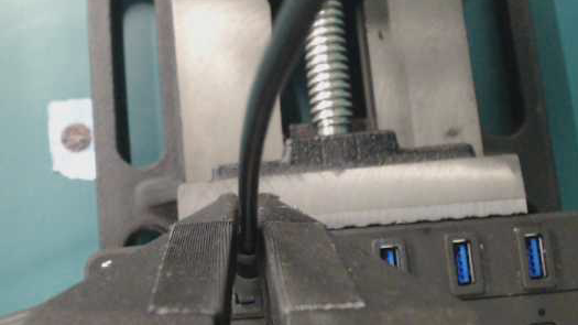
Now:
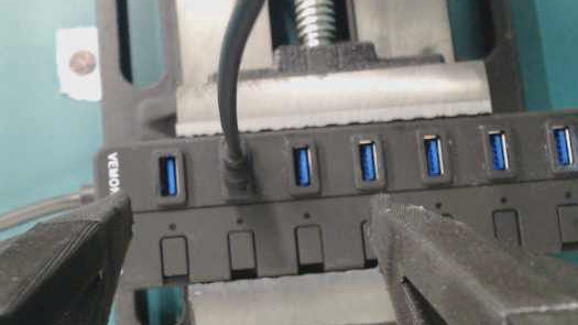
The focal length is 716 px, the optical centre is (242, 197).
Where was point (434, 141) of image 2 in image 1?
[463, 245]
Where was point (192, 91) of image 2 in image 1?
[194, 189]
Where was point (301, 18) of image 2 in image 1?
[315, 101]
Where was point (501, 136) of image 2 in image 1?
[538, 239]
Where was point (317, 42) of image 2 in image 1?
[333, 129]
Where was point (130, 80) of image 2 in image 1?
[127, 160]
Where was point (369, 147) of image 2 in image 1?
[391, 252]
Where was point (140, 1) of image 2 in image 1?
[139, 70]
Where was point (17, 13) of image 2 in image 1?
[5, 84]
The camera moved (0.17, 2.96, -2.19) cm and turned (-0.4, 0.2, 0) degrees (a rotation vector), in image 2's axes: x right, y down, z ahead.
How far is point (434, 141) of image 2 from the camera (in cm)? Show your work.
Match in image 1: (463, 245)
Lens distortion: small
Corrected for the turn = (463, 245) rotated by (0.4, -0.2, 0) degrees = (460, 240)
Shift in y = 240 − 141 = 99 px
Pixels from centre = 240 − 197 = 43 px
Depth = (focal length × move down − pixels from centre × move ahead) / shift = (716 × 2.96 − 43 × (-2.19)) / 99 = (2119.36 − (-94.17)) / 99 = 2213.53 / 99 = 22.4 cm
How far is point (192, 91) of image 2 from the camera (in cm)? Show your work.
Match in image 1: (194, 189)
Lens distortion: small
Corrected for the turn = (194, 189) rotated by (0.4, -0.2, 0) degrees = (191, 184)
Shift in y = 184 − 91 = 93 px
Pixels from centre = 184 − 197 = -13 px
Depth = (focal length × move down − pixels from centre × move ahead) / shift = (716 × 2.96 − (-13) × (-2.19)) / 93 = (2119.36 − 28.47) / 93 = 2090.89 / 93 = 22.5 cm
